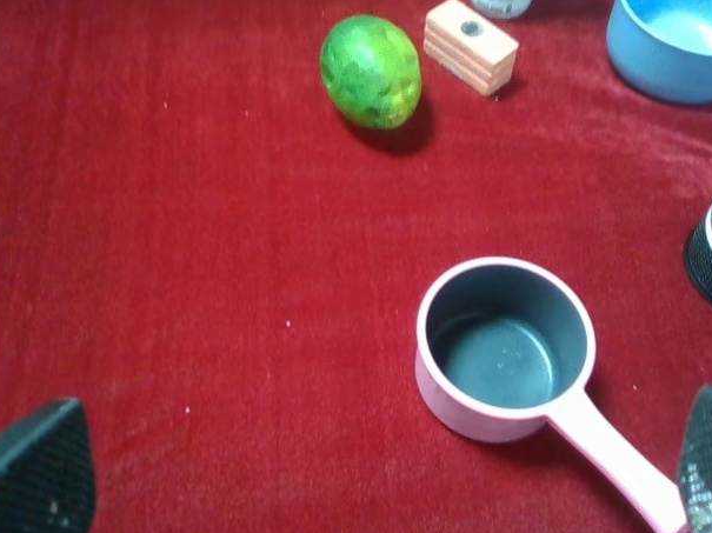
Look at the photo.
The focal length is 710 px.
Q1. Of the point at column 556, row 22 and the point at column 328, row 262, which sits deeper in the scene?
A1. The point at column 556, row 22

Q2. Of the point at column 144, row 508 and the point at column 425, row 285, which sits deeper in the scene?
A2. The point at column 425, row 285

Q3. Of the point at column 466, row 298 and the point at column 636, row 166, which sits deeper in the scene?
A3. The point at column 636, row 166

